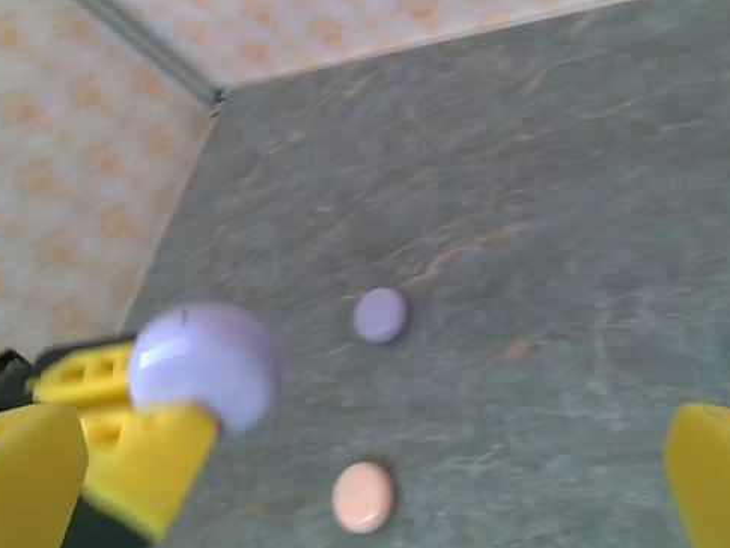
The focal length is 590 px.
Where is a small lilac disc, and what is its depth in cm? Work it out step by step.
Location: (381, 312)
Edges: (380, 288), (380, 342)
Apparent span = 342 - 288 = 54 px
True span ≈ 4.8 cm
Distance = focal length × true span / apparent span = 590 × 4.8 / 54 = 52.4 cm
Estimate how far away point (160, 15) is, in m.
0.846
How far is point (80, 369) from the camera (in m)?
0.210
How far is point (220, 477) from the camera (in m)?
0.550
